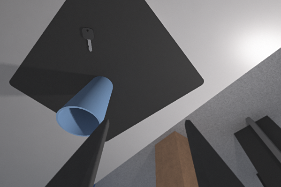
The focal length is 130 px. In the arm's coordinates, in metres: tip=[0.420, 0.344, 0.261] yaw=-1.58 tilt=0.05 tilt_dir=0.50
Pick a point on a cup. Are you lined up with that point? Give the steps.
Cup: pixel (89, 102)
Spot straight below the gripper: (150, 51)
Gap right in the image ≈ -0.093 m
Gap up in the image ≈ -0.053 m
Image right, in the arm's axes = (cos(yaw), sin(yaw)) = (cos(-1.58), sin(-1.58)) = (-0.009, -1.000)
Image up, in the arm's axes = (-sin(yaw), cos(yaw)) = (1.000, -0.009)
Move = gap right × image right + gap up × image up = -0.093 × (-0.009, -1.000) + (-0.053) × (1.000, -0.009) = (-0.052, 0.093) m
Goal = tip + move = (0.420, 0.344) + (-0.052, 0.093) = (0.368, 0.437) m
Length of the move = √((-0.052)² + 0.093²) = 0.107 m
Lined up (within 0.02 m)? 0.107 ≥ 0.02, so no
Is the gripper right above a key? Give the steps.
Key: pixel (88, 36)
Spot straight below the gripper: (150, 51)
Gap right in the image ≈ -0.113 m
Gap up in the image ≈ 0.027 m
Image right, in the arm's axes = (cos(yaw), sin(yaw)) = (cos(-1.58), sin(-1.58)) = (-0.009, -1.000)
Image up, in the arm's axes = (-sin(yaw), cos(yaw)) = (1.000, -0.009)
Move = gap right × image right + gap up × image up = -0.113 × (-0.009, -1.000) + 0.027 × (1.000, -0.009) = (0.028, 0.113) m
Goal = tip + move = (0.420, 0.344) + (0.028, 0.113) = (0.448, 0.457) m
Length of the move = √(0.028² + 0.113²) = 0.116 m
Lined up (within 0.02 m)? 0.116 ≥ 0.02, so no
